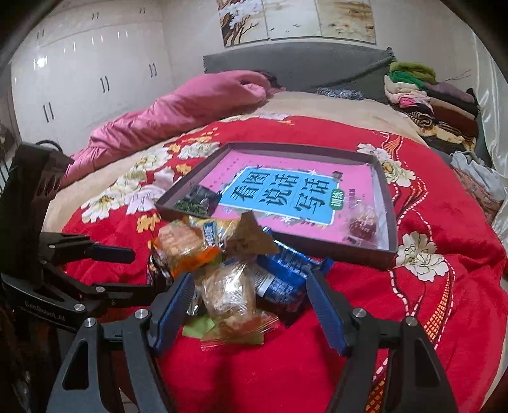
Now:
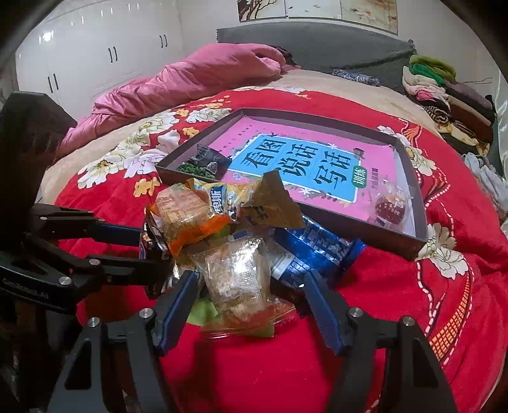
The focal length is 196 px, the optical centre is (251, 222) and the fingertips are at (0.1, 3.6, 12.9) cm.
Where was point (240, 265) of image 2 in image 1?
[229, 286]
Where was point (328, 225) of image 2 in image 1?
[303, 248]
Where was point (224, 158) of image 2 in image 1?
[214, 194]
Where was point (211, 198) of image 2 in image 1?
[205, 233]
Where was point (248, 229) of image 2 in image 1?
[236, 257]
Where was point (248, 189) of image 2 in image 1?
[232, 225]
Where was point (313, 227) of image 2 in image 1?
[288, 252]
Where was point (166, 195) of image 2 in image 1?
[167, 232]
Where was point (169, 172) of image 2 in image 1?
[167, 209]
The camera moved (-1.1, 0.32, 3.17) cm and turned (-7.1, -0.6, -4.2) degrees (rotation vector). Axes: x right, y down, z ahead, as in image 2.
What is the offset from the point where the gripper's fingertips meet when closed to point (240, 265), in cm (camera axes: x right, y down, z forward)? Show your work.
Same point in image 1: (229, 286)
Lens distortion: small
Corrected for the turn = (229, 286) rotated by (7.1, 0.6, 4.2) degrees = (228, 258)
Shift in x = 228 - 240 = -12 px
Pixels from centre = 228 - 251 = -23 px
Depth = (focal length × move right - pixels from centre × move ahead) / shift = (196 × (-1.1) - (-23) × 3.17) / (-12) = (-215.6 - (-72.91)) / (-12) = -142.69 / (-12) = 11.9 cm
Right of the camera = (x - centre x) × depth / focal length = (240 - 251) × 11.9 / 196 = -0.7 cm
Down from the camera = (y - centre y) × depth / focal length = (265 - 222) × 11.9 / 196 = 2.6 cm
From the fingertips = (right, down, depth) - fingertips = (-0.7, 2.6, 11.9) - (0.1, 3.6, 12.9) = (-0.8, -1.0, -1.0) cm
Would the fingertips close on that exact spot? maybe
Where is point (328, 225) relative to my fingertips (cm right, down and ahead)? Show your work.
Same point in image 1: (303, 248)
Lens distortion: too large to triangulate
Estimated depth ≈ 14.9 cm
Right of the camera ≈ 6.2 cm
Down from the camera ≈ 0.2 cm
From the fingertips = (right, down, depth) - fingertips = (6.2, 0.2, 14.9) - (0.1, 3.6, 12.9) = (6.1, -3.4, 2.0) cm
Would the fingertips close on that exact spot? no
